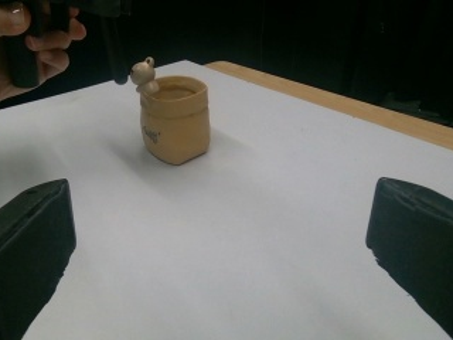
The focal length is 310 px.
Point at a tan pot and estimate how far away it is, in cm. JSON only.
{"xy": [174, 121], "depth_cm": 31.4}
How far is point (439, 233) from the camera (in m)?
0.065
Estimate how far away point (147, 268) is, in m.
0.231
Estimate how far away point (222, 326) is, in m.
0.192
